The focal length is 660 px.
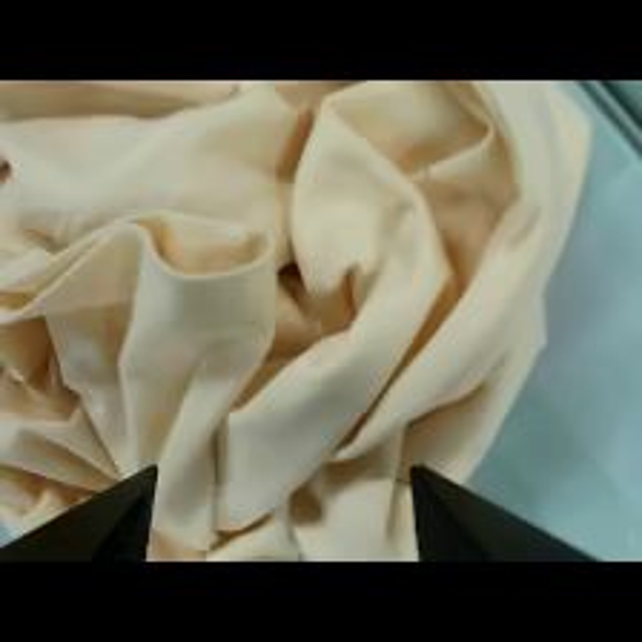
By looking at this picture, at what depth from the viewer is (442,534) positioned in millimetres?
170

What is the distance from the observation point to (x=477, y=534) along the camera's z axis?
0.488 feet

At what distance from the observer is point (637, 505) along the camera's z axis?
0.673 feet

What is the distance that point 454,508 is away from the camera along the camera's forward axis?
16.3cm

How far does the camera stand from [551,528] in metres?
0.214

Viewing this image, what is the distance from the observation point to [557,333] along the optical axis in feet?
0.680

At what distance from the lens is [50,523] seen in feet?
0.491

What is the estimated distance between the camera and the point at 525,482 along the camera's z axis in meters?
0.216

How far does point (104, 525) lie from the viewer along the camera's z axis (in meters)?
0.152
